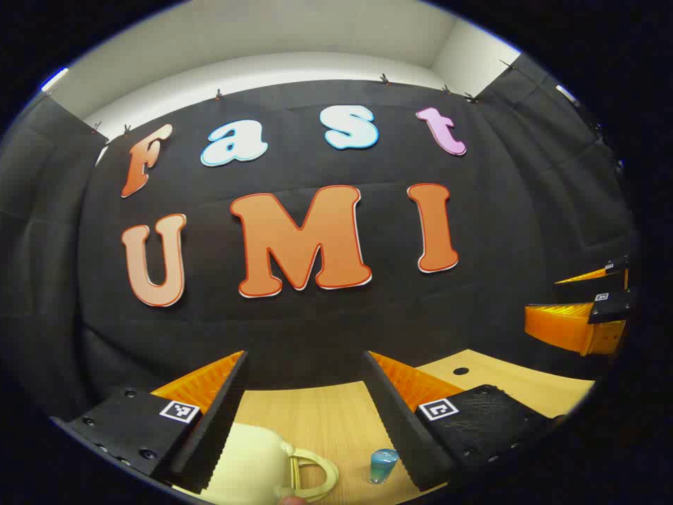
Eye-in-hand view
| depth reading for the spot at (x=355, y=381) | 66.3 cm |
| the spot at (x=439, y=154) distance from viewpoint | 75.5 cm |
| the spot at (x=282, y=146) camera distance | 66.5 cm |
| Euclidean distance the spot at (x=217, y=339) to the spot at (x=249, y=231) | 41.2 cm |
